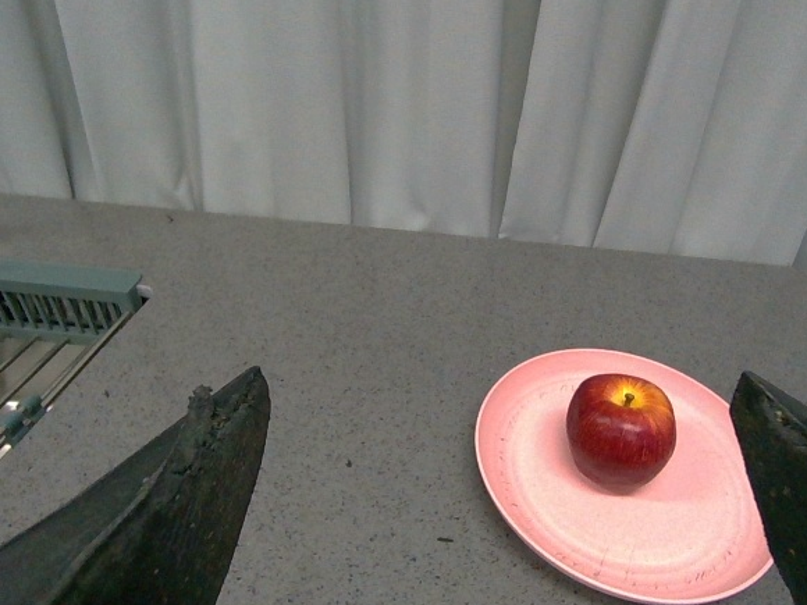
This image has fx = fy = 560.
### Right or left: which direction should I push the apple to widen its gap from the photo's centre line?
Right

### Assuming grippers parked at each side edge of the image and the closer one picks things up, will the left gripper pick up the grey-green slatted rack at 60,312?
Yes

